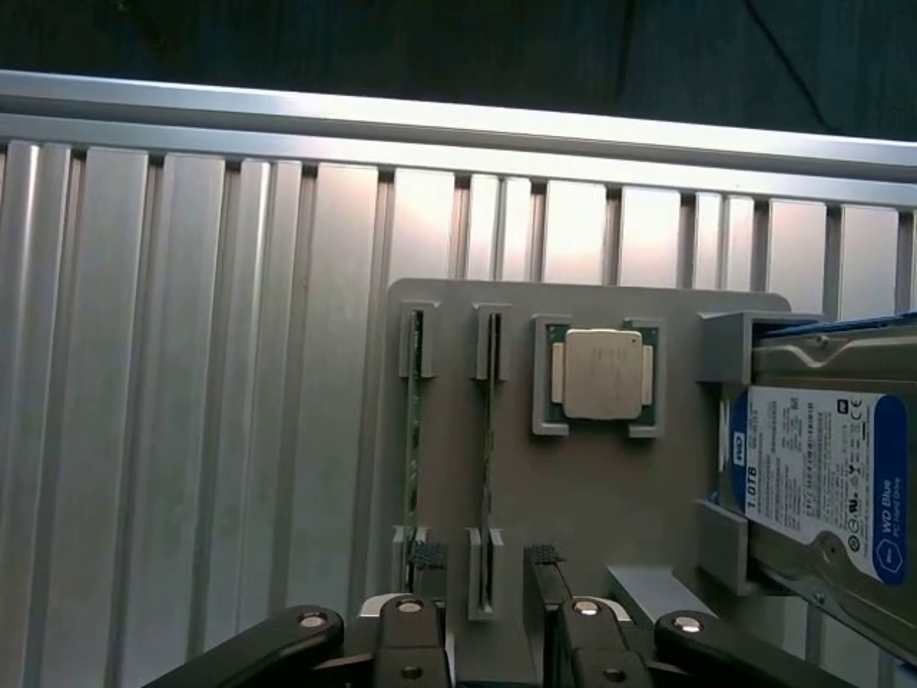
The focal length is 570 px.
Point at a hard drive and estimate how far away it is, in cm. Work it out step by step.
Position in the image: (817, 437)
Edges: (818, 326), (818, 604)
Size in the image = 604 - 326 = 278 px
True size ≈ 10.3 cm
Depth = focal length × true size / size in the image = 570 × 10.3 / 278 = 21.1 cm
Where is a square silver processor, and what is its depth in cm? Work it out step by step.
Position in the image: (603, 359)
Edges: (602, 419), (604, 330)
Size in the image = √((604 - 602)² + (419 - 330)²) = 89 px
True size ≈ 4.3 cm
Depth = focal length × true size / size in the image = 570 × 4.3 / 89 = 27.5 cm
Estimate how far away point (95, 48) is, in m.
1.122
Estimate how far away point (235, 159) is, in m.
0.290
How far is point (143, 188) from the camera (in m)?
0.288
